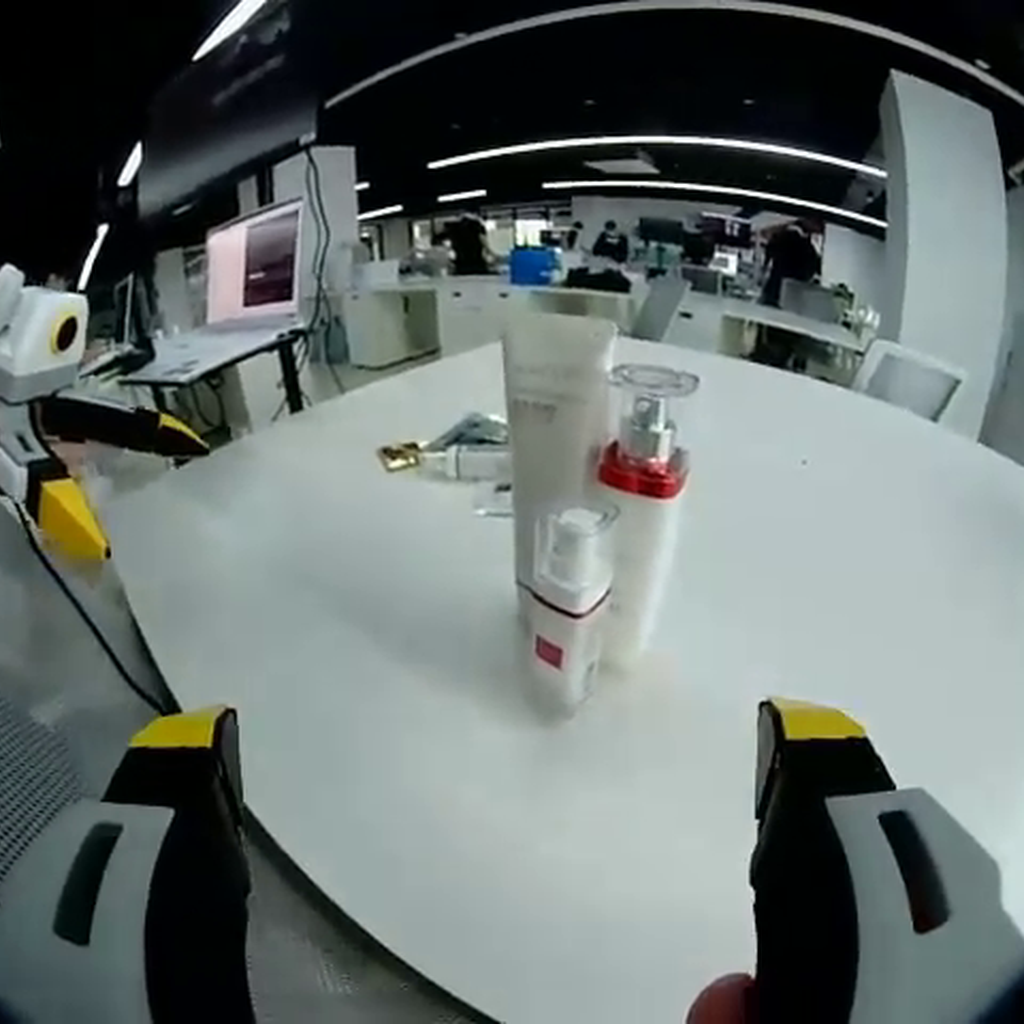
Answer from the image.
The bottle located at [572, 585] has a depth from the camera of 17.7 centimeters.
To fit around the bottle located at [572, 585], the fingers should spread 3.2 centimeters.
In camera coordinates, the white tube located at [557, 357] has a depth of 19.3 centimeters.
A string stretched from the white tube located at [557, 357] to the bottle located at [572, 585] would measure 10.0 centimeters.
